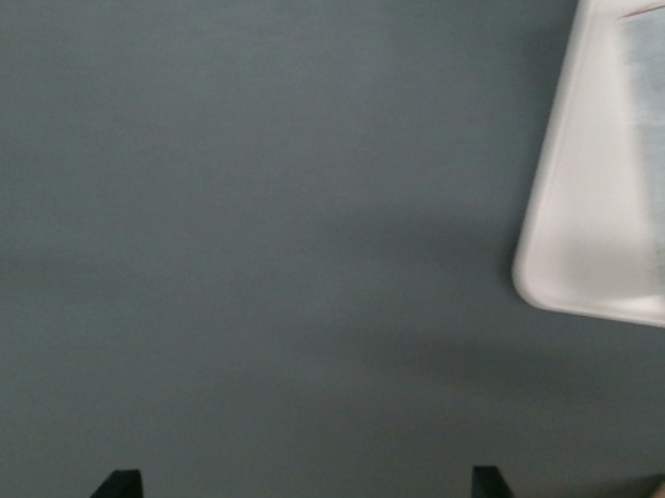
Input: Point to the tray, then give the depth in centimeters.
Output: x=587, y=213, 43 centimetres
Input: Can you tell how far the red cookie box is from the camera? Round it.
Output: no red cookie box in this image
